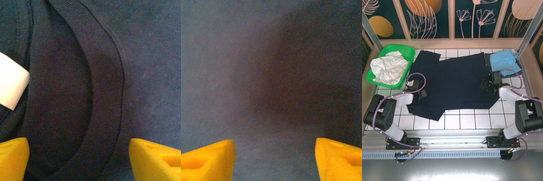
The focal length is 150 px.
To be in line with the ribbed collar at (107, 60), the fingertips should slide 21 millimetres to the right.
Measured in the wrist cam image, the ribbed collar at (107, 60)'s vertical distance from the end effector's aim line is 45 millimetres up.
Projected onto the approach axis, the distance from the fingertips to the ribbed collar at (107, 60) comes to 35 millimetres.
